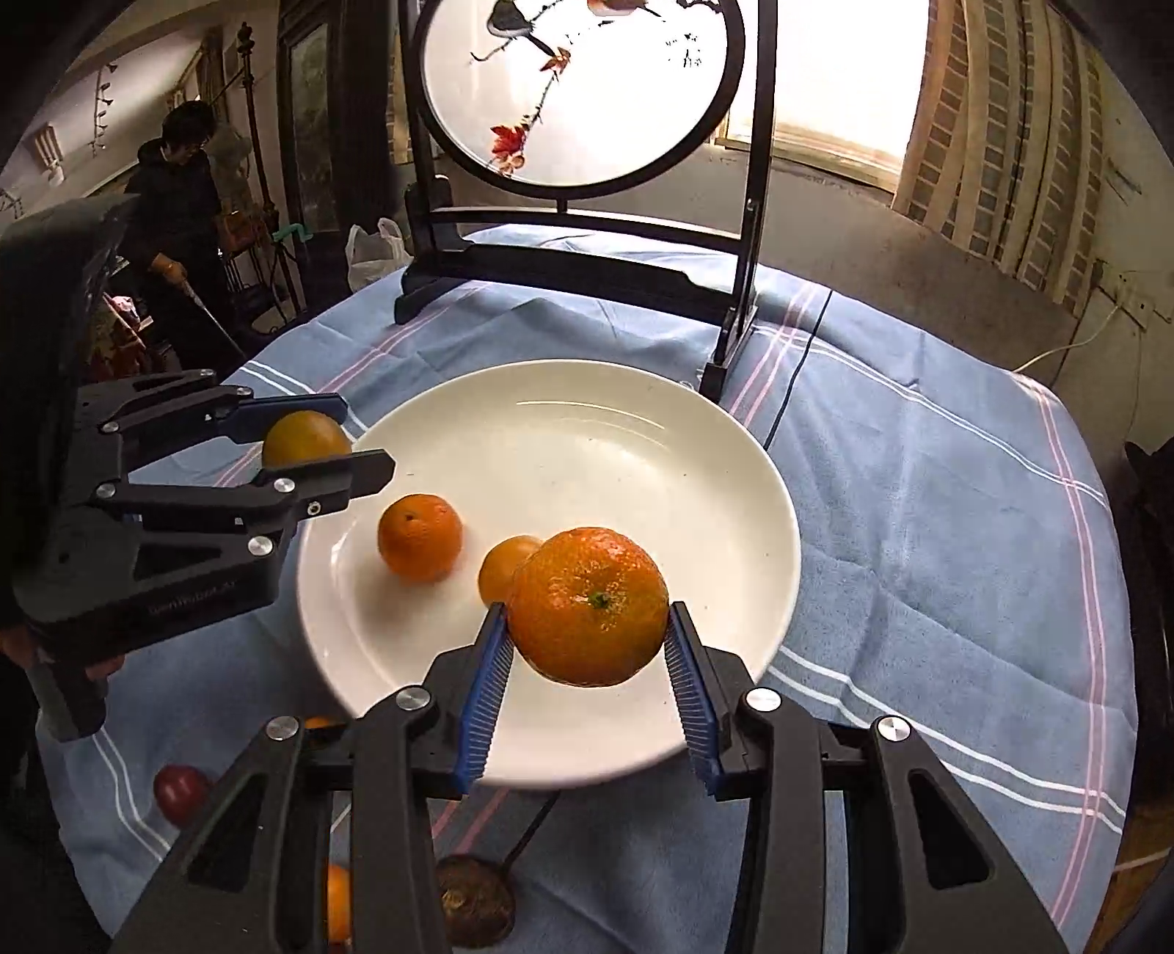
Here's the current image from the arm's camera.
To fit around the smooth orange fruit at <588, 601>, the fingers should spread 4.0 centimeters.
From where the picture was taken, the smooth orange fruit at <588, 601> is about 10.2 centimeters away.
